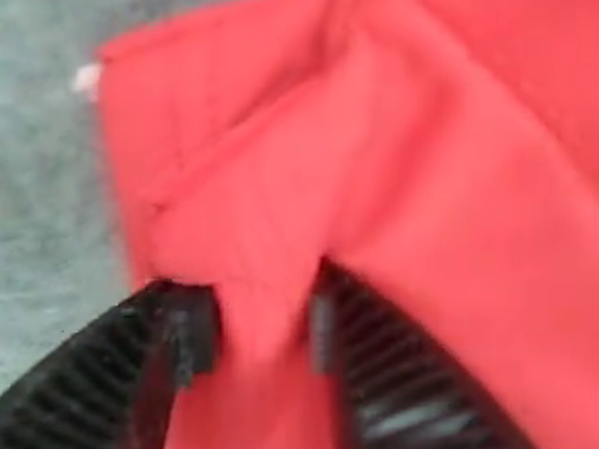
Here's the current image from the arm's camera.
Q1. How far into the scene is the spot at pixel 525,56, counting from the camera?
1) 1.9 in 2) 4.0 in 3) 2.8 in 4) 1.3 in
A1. 2

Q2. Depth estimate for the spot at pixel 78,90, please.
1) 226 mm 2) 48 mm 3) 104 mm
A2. 3

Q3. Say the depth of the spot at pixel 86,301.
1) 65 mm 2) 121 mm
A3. 2

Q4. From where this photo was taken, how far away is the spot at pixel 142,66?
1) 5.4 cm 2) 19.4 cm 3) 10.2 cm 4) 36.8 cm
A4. 3

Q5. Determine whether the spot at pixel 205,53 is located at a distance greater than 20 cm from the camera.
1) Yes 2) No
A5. 2

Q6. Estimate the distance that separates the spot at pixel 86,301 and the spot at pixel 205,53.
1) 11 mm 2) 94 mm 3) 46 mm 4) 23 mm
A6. 3

